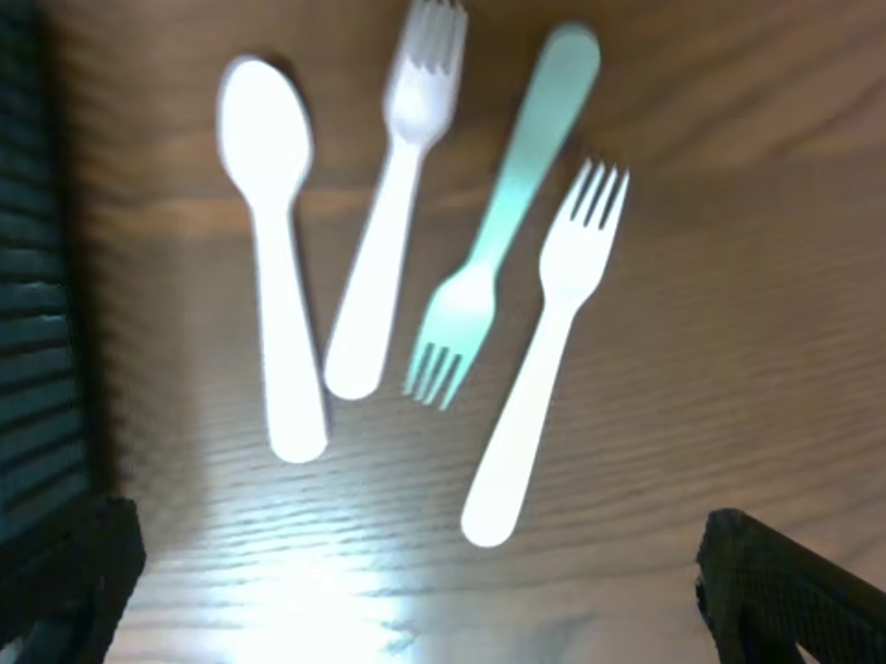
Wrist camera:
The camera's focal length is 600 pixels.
Does reaching the white plastic fork at x=574, y=257 mean moving the hand left or right?
To grasp the white plastic fork at x=574, y=257, the jaws have to slide right.
How far past the fingertips, in the pointing direction, is the white plastic fork at x=574, y=257? No need to be exact.
The axial distance from the jaws to the white plastic fork at x=574, y=257 is 16 cm.
